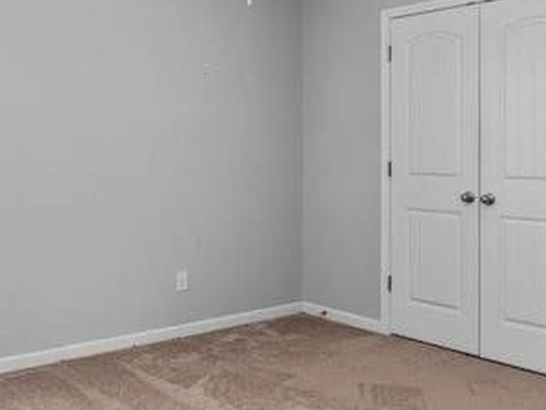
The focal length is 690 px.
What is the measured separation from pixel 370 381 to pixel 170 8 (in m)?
2.57

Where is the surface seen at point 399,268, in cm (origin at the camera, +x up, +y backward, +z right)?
(-41, -476, 82)

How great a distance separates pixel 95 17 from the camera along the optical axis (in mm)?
4018

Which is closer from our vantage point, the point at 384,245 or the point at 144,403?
the point at 144,403

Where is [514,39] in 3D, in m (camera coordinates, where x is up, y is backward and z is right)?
(0.95, -4.10, 1.36)

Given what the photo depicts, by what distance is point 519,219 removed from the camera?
416 cm

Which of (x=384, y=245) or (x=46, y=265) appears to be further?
(x=384, y=245)

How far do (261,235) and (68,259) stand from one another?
1.55 m

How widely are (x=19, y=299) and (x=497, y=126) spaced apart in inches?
116

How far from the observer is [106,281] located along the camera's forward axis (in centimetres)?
419

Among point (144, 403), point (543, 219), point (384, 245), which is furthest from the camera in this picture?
point (384, 245)

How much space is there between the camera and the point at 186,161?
4.58 m

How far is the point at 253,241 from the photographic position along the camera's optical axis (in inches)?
198

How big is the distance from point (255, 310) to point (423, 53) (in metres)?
2.11

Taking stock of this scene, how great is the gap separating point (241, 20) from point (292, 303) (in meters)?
2.12

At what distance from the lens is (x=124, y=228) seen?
4.26m

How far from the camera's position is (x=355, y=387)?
380 cm

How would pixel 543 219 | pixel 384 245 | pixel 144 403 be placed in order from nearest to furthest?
pixel 144 403, pixel 543 219, pixel 384 245

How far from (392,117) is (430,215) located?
0.70 metres

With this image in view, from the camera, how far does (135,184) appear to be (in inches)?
169

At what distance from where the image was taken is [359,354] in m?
4.38

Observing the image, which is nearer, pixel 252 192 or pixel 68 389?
pixel 68 389

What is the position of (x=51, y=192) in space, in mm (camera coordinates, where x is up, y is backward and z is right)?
(72, -3903, -1283)
